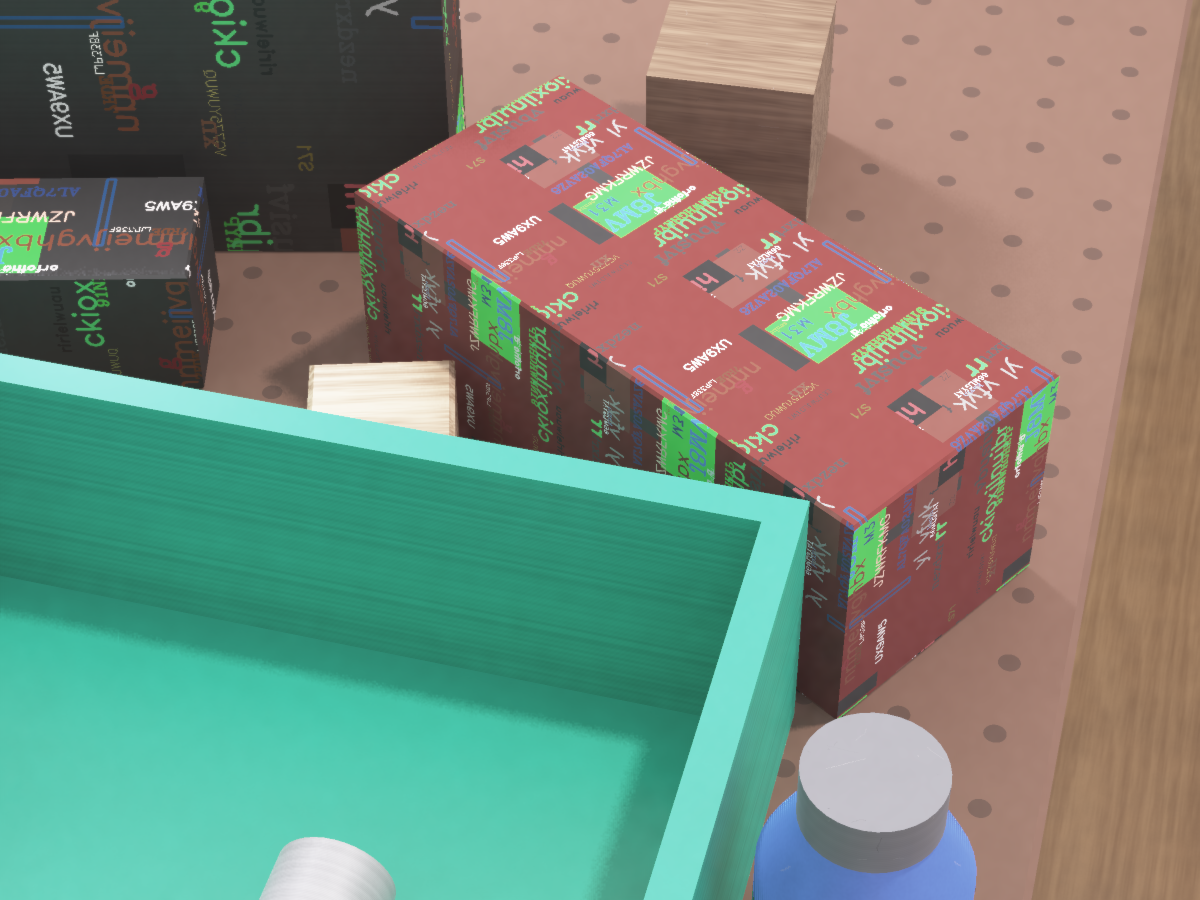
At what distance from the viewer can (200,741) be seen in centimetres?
62.8

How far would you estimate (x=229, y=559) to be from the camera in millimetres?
640

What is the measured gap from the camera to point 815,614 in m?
0.617

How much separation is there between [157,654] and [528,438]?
0.369ft

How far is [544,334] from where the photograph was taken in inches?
25.39

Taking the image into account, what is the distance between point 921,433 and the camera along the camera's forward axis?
24.03 inches

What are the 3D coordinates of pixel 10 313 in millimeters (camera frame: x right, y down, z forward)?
(-163, -38, 705)

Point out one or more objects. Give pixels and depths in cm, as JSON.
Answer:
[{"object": "block", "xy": [747, 91], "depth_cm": 74.6}]

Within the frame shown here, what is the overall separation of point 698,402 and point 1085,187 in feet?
0.736

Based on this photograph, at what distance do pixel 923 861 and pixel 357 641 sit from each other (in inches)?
7.71

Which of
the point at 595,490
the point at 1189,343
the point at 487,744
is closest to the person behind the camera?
the point at 595,490

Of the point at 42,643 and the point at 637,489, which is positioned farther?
the point at 42,643

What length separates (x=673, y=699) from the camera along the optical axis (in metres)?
0.631

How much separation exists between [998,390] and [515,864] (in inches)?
6.44

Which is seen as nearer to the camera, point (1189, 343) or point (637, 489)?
point (637, 489)

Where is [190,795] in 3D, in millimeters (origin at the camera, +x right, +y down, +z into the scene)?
(-99, 83, 616)

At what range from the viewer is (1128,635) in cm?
146.6

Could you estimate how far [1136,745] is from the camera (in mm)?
1408
